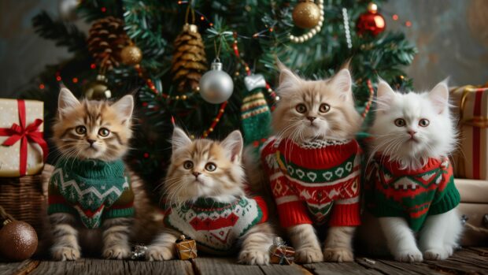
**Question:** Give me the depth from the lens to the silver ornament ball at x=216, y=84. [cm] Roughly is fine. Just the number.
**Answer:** 96

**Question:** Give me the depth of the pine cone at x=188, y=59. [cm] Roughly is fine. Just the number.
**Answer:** 102

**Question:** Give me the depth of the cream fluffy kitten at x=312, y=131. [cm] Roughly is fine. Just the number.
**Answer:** 86

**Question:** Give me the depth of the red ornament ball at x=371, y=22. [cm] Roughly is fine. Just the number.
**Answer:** 106

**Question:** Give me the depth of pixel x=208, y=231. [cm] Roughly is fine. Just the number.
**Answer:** 86

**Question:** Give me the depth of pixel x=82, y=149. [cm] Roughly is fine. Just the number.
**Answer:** 85

